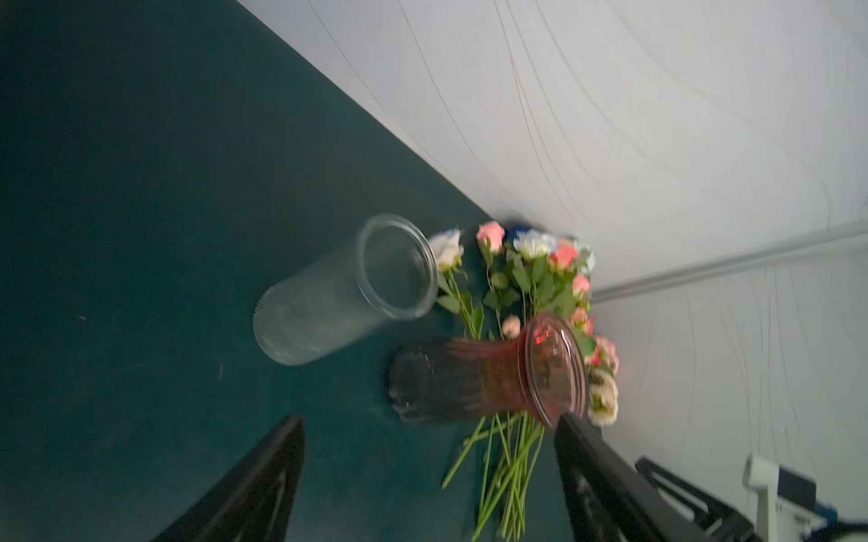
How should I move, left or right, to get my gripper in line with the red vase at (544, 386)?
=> right
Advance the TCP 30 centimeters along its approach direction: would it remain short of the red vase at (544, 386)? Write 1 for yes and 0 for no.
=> 0
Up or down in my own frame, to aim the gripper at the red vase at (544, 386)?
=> down
